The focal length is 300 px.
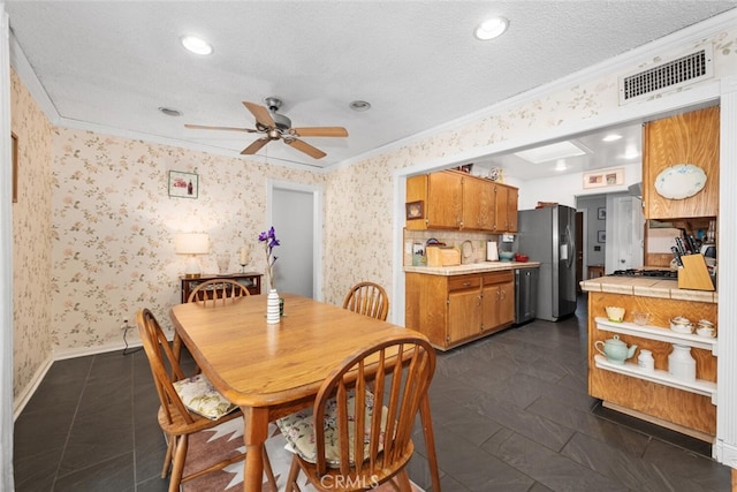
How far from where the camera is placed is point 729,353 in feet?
5.10

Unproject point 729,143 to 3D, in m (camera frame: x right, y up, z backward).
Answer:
(1.87, 0.53, -1.55)

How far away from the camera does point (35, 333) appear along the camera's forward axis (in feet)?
8.27

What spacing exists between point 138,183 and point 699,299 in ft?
16.1

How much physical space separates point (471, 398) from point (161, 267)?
3.58 meters

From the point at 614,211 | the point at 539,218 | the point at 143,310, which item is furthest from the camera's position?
the point at 614,211

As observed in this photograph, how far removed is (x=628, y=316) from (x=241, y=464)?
2594 millimetres

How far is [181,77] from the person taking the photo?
2232 millimetres

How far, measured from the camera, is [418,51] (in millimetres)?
1914

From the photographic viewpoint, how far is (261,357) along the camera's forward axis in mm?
1191

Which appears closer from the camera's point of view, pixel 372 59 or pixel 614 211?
pixel 372 59

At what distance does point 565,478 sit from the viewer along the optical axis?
1.51 metres

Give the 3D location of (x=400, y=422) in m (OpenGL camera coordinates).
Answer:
(0.11, -0.61, -1.04)

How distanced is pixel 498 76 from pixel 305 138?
216 centimetres

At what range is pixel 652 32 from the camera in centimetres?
174

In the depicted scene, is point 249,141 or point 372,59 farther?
point 249,141

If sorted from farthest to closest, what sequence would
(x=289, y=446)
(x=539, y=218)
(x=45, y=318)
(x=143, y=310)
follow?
(x=539, y=218)
(x=45, y=318)
(x=143, y=310)
(x=289, y=446)

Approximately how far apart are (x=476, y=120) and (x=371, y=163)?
1523mm

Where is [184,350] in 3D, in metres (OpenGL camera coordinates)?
(-2.10, -1.20, -3.42)

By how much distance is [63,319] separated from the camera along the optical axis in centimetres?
302

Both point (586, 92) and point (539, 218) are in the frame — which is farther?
point (539, 218)

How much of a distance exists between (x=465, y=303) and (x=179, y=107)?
11.4 feet

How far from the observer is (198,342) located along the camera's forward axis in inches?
53.4
